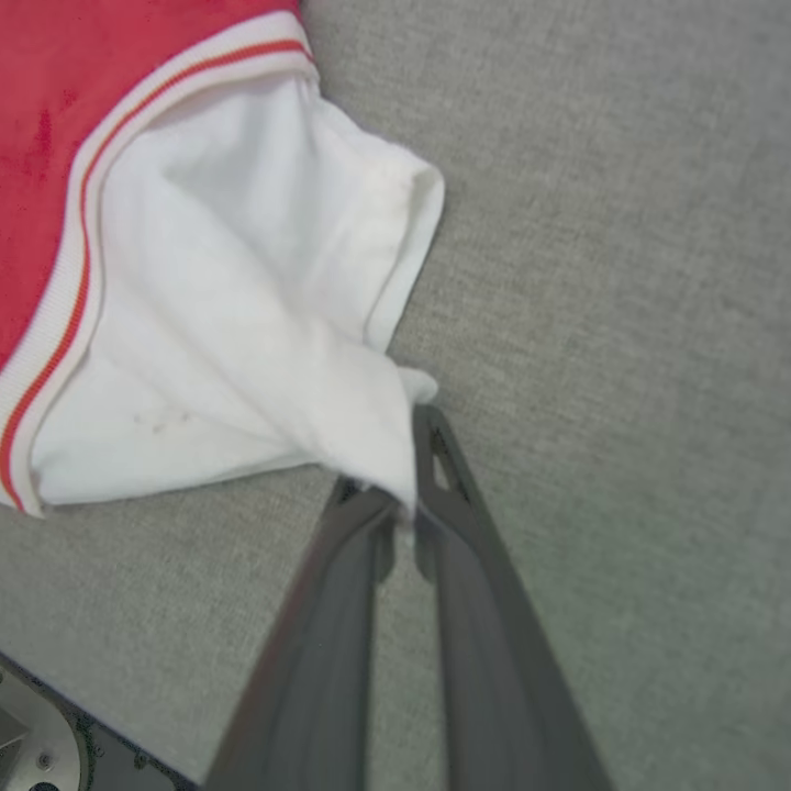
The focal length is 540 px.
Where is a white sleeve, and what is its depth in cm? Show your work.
Pixel: (268, 210)
Opposite edges: (231, 477), (246, 84)
Size in pixels = √((246 − 231)² + (477 − 84)²) = 393 px
True size ≈ 9.7 cm
Distance = focal length × true size / size in pixels = 540 × 9.7 / 393 = 13.3 cm
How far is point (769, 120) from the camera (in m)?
0.128
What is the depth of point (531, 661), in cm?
5.7
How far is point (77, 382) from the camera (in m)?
0.139
